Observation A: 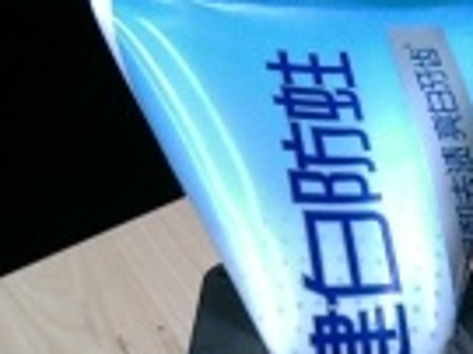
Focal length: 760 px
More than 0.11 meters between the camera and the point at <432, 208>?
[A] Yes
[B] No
[B]
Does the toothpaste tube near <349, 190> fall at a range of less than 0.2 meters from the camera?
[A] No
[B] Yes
[B]
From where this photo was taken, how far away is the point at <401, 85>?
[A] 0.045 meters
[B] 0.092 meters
[B]
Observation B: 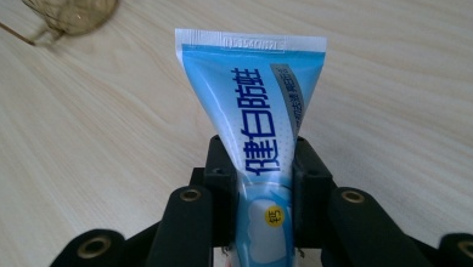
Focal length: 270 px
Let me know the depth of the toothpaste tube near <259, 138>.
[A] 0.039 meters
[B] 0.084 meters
[B]
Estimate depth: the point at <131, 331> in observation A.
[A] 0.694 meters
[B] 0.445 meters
[B]
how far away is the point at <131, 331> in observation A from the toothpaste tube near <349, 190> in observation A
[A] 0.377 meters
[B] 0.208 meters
[A]
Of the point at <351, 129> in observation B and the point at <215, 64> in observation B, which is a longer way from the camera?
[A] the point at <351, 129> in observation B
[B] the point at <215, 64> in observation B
[A]
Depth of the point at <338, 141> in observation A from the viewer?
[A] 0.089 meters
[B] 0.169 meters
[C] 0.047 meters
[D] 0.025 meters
[A]
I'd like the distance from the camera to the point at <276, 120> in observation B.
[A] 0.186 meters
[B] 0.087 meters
[B]
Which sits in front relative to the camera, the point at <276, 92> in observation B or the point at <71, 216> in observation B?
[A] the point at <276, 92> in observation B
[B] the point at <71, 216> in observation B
[A]
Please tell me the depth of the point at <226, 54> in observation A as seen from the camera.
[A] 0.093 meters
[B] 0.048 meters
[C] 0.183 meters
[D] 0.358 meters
[A]
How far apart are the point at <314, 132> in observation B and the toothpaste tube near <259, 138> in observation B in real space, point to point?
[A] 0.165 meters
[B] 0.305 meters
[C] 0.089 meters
[C]
